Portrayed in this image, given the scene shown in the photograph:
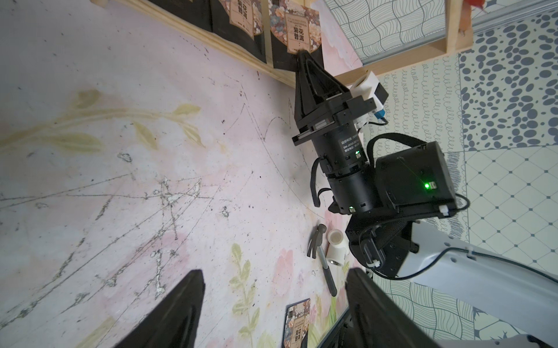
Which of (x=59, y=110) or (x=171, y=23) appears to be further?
(x=171, y=23)

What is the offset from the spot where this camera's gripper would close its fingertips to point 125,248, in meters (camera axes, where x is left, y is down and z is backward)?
(0.120, 0.009, -0.060)

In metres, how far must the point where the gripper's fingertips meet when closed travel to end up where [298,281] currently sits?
0.286

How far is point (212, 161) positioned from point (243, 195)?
59 mm

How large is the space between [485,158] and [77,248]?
32.69 inches

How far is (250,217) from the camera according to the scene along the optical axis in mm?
261

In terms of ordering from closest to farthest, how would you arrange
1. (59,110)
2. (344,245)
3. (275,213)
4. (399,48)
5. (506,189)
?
(59,110)
(275,213)
(344,245)
(506,189)
(399,48)

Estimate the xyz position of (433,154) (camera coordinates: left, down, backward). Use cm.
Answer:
(-15.3, -1.4, -18.9)

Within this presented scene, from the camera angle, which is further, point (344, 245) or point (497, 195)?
point (497, 195)

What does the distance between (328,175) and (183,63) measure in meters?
0.203

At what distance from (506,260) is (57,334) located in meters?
0.414

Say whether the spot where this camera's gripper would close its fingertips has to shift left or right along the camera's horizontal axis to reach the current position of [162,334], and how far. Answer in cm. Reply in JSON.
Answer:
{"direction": "left", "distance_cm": 3.6}

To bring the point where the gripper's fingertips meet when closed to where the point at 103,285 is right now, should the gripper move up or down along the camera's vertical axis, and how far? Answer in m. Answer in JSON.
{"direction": "down", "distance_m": 0.030}

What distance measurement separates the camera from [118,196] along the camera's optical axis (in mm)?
153

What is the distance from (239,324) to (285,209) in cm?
15.5

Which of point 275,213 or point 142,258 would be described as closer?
point 142,258

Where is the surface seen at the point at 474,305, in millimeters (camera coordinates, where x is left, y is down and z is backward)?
(-228, 146, -224)

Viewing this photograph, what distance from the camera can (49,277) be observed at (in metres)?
0.125

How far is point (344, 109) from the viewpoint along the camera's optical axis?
20.9 cm

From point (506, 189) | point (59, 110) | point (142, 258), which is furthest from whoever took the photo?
point (506, 189)

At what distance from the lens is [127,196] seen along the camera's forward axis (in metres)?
0.158

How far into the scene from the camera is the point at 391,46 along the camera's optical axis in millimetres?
664

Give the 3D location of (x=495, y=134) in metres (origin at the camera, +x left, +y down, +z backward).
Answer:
(-0.601, -0.088, -0.532)

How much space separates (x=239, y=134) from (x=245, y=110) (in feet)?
0.108

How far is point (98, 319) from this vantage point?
0.466 ft

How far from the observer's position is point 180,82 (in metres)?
0.194

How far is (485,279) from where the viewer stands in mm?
208
